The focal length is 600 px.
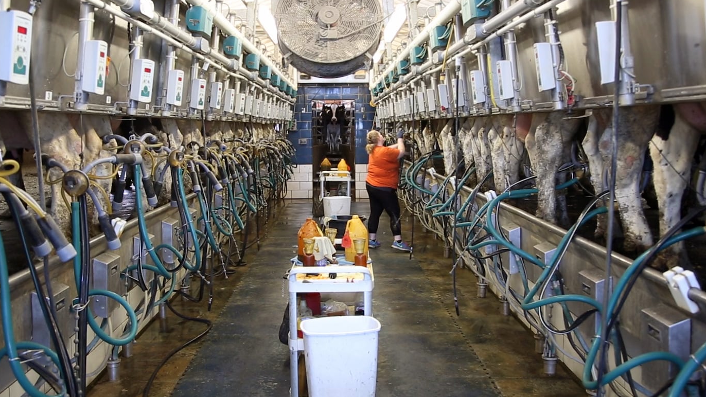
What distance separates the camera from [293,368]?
2.89m

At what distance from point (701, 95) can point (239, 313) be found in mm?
3362

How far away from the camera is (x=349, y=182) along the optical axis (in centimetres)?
887

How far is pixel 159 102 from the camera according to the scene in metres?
4.28

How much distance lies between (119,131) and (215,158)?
0.85 m

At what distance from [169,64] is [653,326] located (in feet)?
10.9

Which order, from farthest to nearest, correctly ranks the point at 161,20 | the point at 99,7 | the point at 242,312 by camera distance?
the point at 242,312 → the point at 161,20 → the point at 99,7

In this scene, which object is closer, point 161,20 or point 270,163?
point 161,20

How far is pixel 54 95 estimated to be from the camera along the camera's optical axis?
274 cm

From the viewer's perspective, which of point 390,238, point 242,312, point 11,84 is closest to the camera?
point 11,84

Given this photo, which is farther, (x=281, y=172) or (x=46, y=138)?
(x=281, y=172)

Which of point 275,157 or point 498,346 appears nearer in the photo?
point 498,346

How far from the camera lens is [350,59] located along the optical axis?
6476mm

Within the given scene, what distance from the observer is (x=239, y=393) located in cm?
308

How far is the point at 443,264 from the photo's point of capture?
20.2 feet

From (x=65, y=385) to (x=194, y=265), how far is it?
6.79 ft

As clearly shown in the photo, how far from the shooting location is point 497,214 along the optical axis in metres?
3.76

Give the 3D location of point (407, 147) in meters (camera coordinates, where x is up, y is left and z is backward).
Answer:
(0.78, -0.84, -9.31)

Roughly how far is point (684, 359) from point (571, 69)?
160 cm

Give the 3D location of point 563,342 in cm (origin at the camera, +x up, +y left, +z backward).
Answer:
(-83, -121, -352)

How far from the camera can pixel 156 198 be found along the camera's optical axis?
3131 mm

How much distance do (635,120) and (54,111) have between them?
2660 millimetres

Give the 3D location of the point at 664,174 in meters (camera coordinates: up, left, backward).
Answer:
(0.10, -1.30, -2.58)
